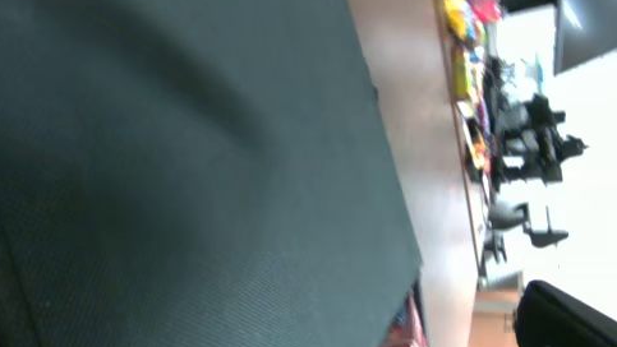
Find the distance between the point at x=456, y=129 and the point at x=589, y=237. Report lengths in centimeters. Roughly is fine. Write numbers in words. two hundred eighty-two centimetres
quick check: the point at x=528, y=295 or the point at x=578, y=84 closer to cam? the point at x=528, y=295
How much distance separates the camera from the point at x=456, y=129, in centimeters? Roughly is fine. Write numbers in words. eighty-eight centimetres
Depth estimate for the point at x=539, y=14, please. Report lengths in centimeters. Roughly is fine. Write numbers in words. one hundred forty-nine centimetres
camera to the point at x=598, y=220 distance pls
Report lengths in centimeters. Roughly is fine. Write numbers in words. two hundred ninety-four centimetres
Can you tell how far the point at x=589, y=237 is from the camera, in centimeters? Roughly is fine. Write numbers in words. three hundred one centimetres
